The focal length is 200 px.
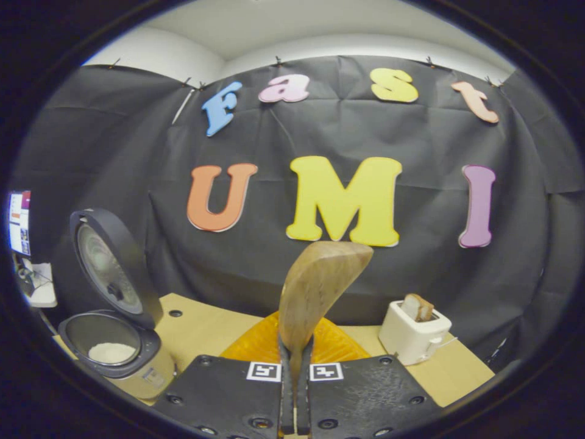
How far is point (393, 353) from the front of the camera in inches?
14.41

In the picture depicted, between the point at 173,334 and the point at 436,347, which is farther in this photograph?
the point at 173,334

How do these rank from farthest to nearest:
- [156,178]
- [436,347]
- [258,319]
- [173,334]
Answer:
[156,178] > [258,319] > [173,334] > [436,347]

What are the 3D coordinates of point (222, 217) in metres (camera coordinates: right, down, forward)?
(-0.260, -0.014, 0.716)

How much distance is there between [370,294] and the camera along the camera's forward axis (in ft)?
1.787

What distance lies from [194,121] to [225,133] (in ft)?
0.932

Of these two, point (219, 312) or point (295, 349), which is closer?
point (295, 349)

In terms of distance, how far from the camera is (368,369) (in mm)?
57

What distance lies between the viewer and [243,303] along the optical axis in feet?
2.212

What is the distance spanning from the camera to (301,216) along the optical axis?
0.636 meters

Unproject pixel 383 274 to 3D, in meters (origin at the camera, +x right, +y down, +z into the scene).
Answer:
(0.273, 0.180, 0.535)

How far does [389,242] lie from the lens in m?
0.536

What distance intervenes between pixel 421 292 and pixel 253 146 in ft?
2.752

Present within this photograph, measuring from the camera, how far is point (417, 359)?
284mm

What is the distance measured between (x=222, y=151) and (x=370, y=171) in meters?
0.591

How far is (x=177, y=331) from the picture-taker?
0.454 metres

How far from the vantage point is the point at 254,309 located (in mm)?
661

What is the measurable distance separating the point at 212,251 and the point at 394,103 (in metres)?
0.929

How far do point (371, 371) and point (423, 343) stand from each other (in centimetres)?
42.1

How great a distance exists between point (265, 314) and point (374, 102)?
3.202 feet

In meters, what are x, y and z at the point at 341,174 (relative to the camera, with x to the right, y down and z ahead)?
(0.153, -0.162, 0.605)

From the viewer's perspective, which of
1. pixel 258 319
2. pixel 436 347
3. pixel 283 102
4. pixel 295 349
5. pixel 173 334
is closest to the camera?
pixel 295 349

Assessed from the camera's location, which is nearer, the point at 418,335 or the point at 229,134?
the point at 418,335
